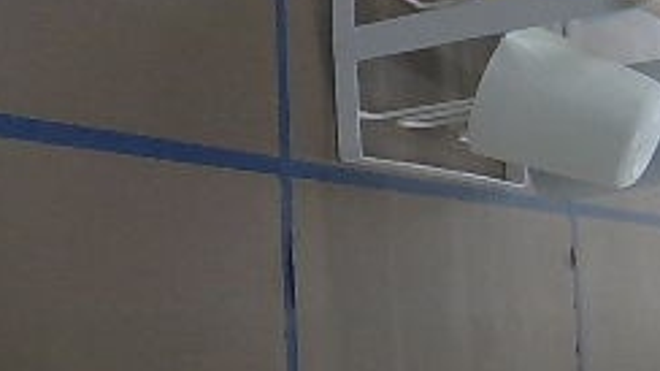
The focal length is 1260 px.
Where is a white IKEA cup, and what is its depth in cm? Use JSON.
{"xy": [566, 112], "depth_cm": 63.6}
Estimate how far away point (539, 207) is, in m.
0.932
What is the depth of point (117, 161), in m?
0.569
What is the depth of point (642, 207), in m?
1.112
